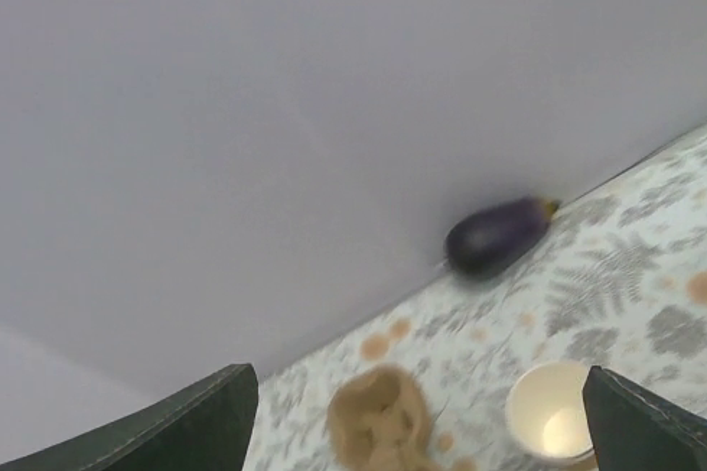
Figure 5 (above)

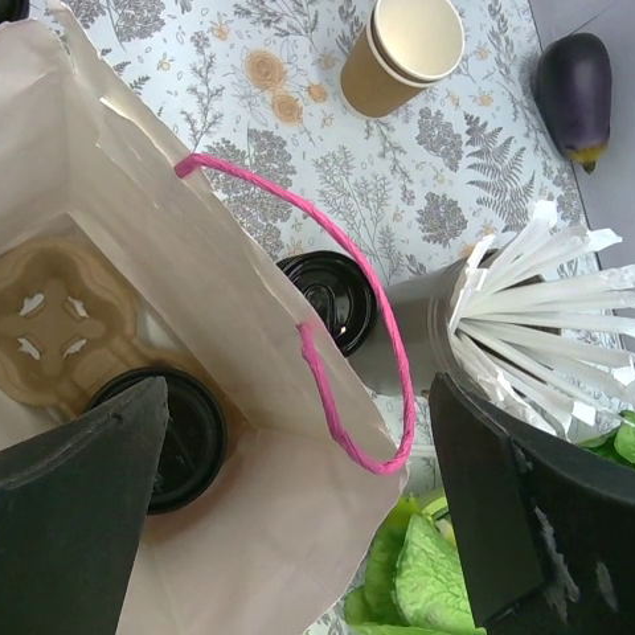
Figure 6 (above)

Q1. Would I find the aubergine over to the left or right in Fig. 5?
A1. right

